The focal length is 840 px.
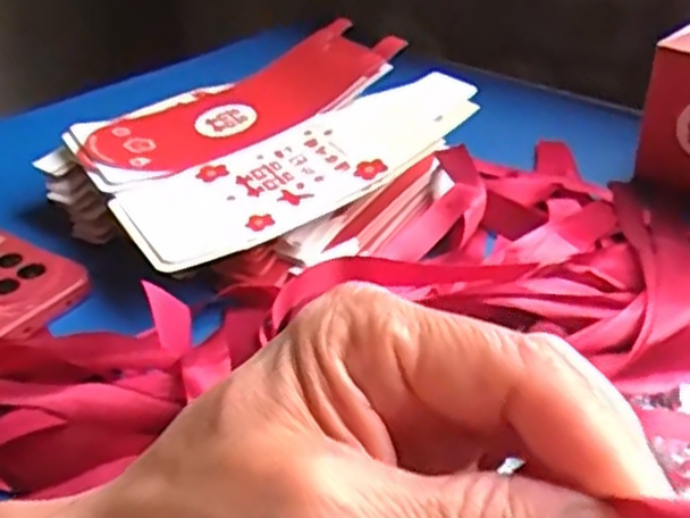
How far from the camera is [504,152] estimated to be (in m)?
0.614

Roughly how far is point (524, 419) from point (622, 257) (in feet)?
0.973

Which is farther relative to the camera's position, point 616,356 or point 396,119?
point 396,119

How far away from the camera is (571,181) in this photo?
0.519m

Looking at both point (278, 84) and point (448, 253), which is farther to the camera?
point (278, 84)

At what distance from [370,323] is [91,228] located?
338 millimetres

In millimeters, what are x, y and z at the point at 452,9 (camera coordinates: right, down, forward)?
(93, -215, 726)

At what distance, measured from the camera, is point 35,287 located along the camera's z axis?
1.321 ft

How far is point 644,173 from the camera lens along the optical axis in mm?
529

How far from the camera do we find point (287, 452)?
0.141m

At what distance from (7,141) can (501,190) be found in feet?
1.071

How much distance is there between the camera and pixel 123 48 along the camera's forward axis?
1190 mm

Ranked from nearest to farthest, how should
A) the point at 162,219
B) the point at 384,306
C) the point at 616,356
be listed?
the point at 384,306 → the point at 616,356 → the point at 162,219

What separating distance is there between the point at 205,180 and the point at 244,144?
4.4cm

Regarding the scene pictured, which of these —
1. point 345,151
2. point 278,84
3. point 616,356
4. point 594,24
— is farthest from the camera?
point 594,24

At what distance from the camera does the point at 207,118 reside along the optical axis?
497 millimetres

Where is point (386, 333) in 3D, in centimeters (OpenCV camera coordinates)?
(0.8, 1.4, 15.4)

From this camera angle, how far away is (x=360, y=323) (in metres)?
0.156

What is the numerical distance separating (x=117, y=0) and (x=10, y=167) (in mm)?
605

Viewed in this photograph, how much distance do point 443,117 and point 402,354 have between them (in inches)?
12.43

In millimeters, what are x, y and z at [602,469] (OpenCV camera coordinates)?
(42, 35, 138)

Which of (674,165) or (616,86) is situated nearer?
(674,165)

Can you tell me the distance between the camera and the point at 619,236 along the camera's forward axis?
44.0 centimetres
